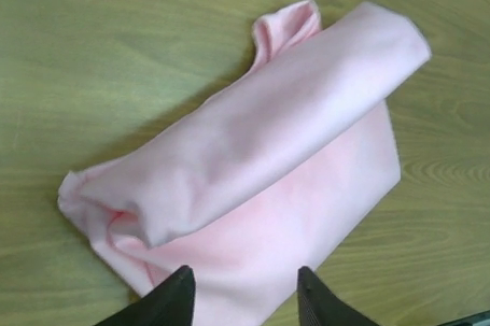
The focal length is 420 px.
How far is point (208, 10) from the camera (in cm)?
27.7
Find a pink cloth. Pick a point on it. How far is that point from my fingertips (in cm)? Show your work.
Where the fingertips would meet: at (243, 275), depth ≈ 14.9 cm
Pink cloth: at (250, 189), depth ≈ 22.9 cm
Ahead = object depth - fingertip depth = 22.9 - 14.9 = 8.0 cm
Right of the fingertips ≈ 0.0 cm
Down from the fingertips ≈ -3.6 cm
Straight-line distance = √(ahead² + right² + down²) = √(8.0² + 0.0² + (-3.6)²) = 8.8 cm
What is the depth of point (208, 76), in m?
0.285
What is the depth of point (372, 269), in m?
0.424
